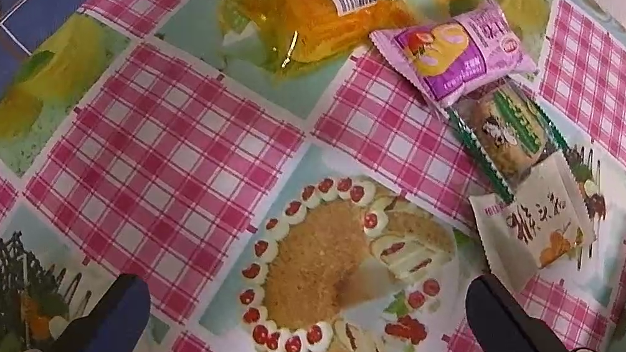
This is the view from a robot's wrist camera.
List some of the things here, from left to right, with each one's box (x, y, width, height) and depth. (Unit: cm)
- green snack packet: [447, 78, 120, 126]; 19.1 cm
- beige snack packet: [469, 151, 126, 142]; 18.5 cm

